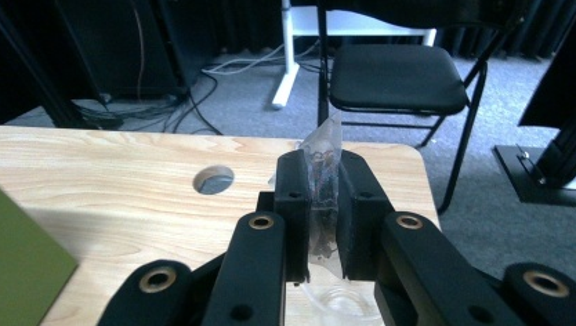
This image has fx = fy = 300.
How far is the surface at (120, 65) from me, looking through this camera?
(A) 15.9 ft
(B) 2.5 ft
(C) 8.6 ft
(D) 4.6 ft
(D)
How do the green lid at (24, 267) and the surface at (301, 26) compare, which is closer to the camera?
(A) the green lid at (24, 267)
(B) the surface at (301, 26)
(A)
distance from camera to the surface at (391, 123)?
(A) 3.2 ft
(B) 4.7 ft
(B)
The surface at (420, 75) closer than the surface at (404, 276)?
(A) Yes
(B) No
(B)
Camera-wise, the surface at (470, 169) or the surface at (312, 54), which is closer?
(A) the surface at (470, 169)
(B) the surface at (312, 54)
(A)
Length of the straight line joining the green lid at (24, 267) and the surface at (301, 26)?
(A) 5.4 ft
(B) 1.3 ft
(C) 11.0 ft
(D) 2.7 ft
(A)
